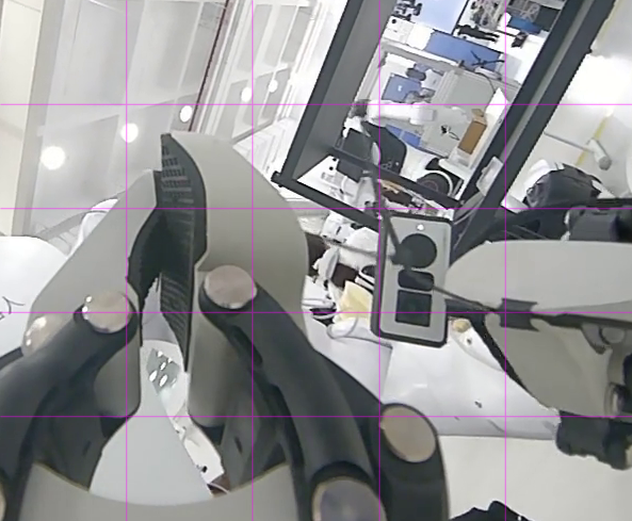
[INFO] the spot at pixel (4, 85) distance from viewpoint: 3.0 metres
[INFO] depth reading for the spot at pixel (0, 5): 2.7 metres
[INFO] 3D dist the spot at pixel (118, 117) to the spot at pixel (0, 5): 1.6 metres
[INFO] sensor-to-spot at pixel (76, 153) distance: 4.0 metres
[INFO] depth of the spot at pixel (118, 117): 4.3 metres
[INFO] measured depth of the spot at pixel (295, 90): 6.0 metres
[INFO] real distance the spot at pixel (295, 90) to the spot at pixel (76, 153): 2.9 metres
